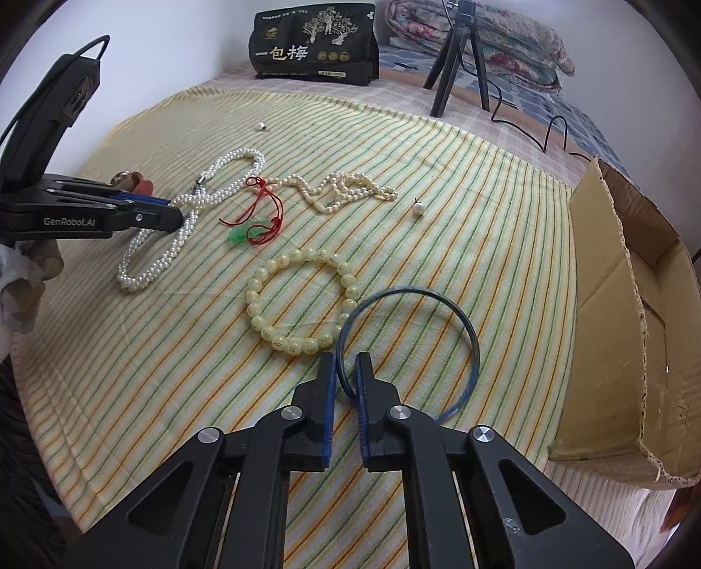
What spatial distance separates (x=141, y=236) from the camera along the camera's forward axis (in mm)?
163

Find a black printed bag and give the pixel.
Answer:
(313, 46)

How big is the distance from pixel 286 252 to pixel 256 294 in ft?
0.104

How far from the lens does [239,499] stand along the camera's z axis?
0.138 ft

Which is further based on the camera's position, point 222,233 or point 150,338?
point 222,233

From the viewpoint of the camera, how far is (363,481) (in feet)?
0.309

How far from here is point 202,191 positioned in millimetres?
183

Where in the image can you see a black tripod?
(453, 61)

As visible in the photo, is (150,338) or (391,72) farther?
(391,72)

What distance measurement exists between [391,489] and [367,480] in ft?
0.037

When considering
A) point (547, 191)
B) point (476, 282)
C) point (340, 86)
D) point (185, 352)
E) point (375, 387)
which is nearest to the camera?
point (375, 387)

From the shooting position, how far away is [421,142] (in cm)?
22.4

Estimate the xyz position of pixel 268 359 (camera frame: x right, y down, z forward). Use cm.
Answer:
(-3.7, 3.3, 12.2)

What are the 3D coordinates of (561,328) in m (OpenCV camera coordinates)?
(0.135, 0.024, 0.127)

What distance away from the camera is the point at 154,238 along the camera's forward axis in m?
0.163

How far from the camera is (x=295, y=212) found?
0.553 ft

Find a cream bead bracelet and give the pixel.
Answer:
[302, 302]

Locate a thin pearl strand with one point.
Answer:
(346,186)

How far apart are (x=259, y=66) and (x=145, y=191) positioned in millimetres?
371

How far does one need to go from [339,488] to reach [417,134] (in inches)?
11.39

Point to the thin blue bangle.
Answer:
(456, 315)

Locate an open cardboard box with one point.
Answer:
[631, 307]

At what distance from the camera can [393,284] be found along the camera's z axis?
142 mm
